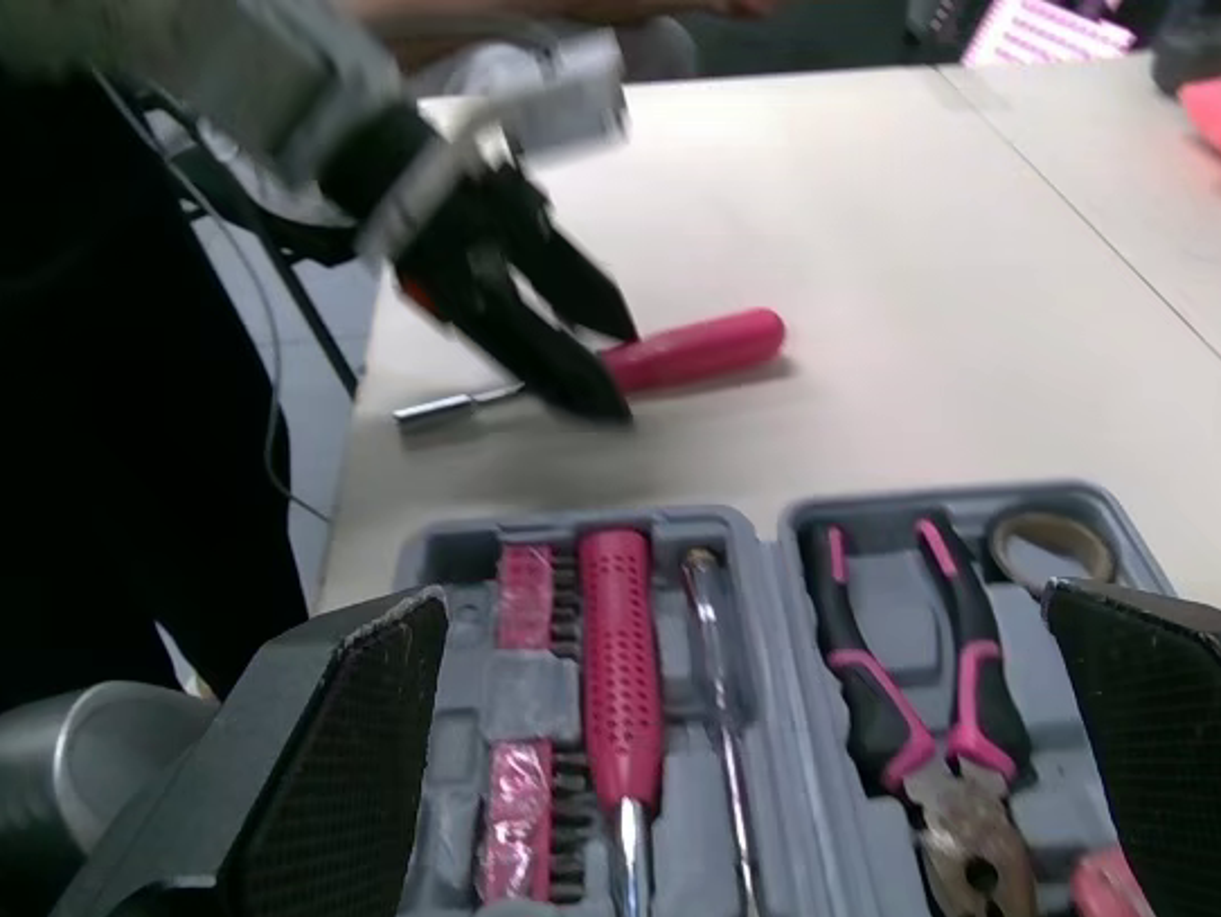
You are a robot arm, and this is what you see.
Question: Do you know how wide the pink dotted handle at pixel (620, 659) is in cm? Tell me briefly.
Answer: Approximately 2.2 cm.

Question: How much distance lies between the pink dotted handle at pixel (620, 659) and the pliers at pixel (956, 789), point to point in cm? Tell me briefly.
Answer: Roughly 10.0 cm.

